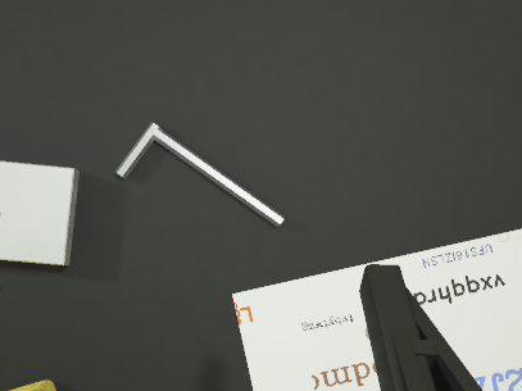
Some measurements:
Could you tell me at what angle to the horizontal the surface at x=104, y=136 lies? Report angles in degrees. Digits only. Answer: 0
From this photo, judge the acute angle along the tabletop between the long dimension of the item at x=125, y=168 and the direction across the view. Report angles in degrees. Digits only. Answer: 35
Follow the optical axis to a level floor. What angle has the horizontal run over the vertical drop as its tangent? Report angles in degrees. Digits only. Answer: 10
